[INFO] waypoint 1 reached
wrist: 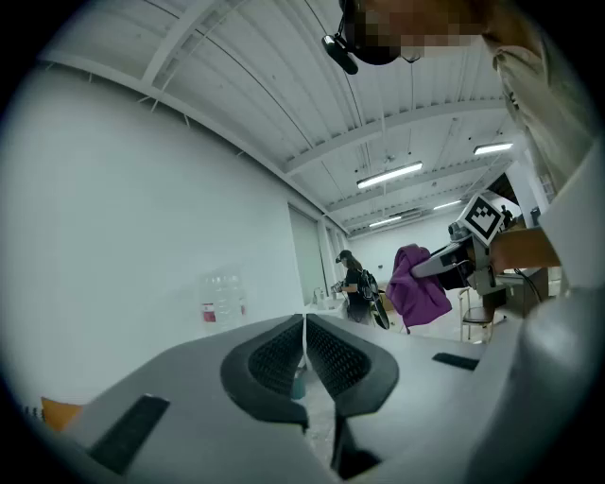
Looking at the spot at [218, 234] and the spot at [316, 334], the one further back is the spot at [218, 234].
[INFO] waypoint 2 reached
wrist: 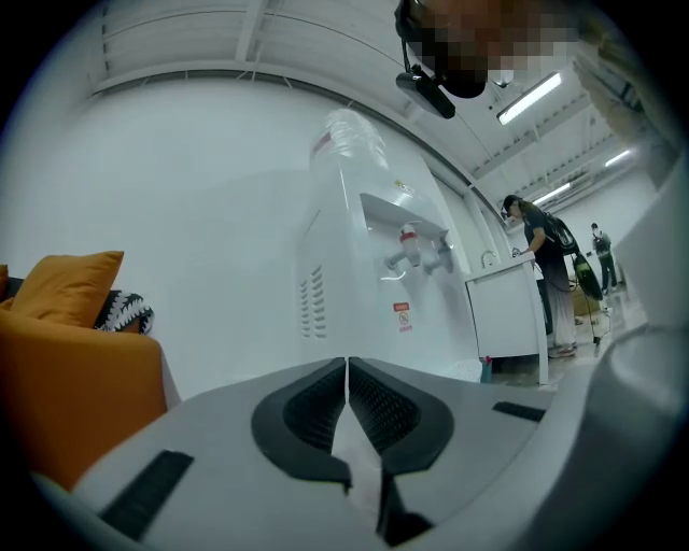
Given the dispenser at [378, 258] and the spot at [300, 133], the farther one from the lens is the spot at [300, 133].
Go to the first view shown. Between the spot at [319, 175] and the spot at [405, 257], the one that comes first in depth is the spot at [405, 257].
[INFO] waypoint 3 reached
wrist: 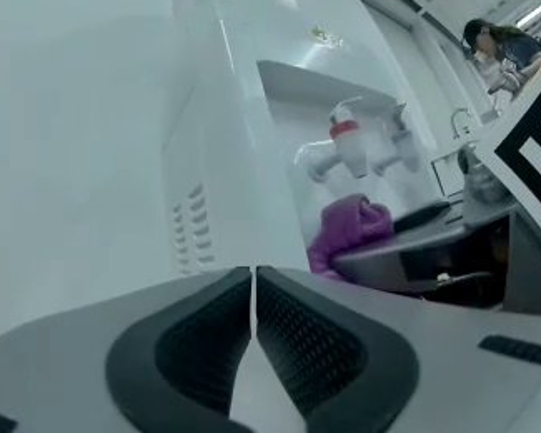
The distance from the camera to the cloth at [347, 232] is 18.3 centimetres.
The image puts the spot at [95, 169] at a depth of 41.4 centimetres.
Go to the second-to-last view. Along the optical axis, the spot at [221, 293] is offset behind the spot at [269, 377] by 32.4 centimetres.
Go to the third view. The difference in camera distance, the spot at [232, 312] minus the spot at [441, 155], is -90.4 centimetres.
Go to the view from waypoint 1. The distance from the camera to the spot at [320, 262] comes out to 322.7 centimetres.
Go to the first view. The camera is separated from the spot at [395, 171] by 189.0 centimetres.
